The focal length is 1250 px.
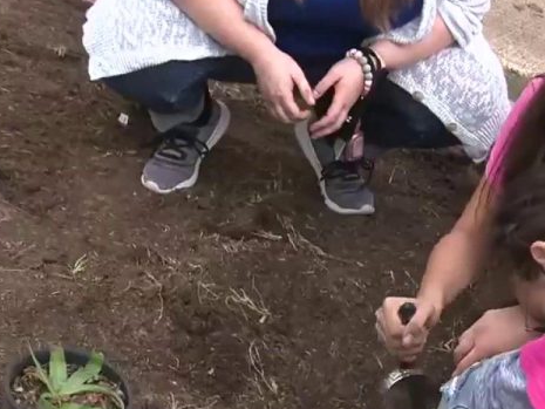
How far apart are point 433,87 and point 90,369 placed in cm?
114

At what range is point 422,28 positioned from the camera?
2.48 m

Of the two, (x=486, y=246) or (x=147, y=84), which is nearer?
(x=486, y=246)

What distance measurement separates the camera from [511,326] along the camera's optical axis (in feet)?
6.09

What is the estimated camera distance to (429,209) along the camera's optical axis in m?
2.81

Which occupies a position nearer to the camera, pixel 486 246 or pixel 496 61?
pixel 486 246

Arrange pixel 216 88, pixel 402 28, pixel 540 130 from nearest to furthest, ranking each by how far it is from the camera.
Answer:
pixel 540 130
pixel 402 28
pixel 216 88

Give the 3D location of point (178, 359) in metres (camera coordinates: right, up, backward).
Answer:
(-0.16, -0.27, -2.17)

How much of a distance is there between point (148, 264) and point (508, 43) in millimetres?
1521

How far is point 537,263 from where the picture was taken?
5.38ft

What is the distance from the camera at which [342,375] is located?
2239 millimetres

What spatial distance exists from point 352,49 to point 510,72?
95 centimetres

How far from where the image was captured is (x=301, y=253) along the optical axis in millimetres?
2535

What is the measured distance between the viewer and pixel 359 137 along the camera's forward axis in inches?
105

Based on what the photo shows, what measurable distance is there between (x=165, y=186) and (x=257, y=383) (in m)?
0.61

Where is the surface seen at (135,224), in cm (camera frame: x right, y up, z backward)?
(-27, -4, -250)

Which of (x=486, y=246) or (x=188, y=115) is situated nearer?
(x=486, y=246)

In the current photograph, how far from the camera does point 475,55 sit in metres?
2.64

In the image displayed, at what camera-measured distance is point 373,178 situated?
2873mm

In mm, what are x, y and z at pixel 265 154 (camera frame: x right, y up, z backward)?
(-16, 114, -2836)

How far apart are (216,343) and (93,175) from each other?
0.57 meters

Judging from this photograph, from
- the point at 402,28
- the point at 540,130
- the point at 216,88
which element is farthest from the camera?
the point at 216,88

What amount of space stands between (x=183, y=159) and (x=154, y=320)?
20.6 inches
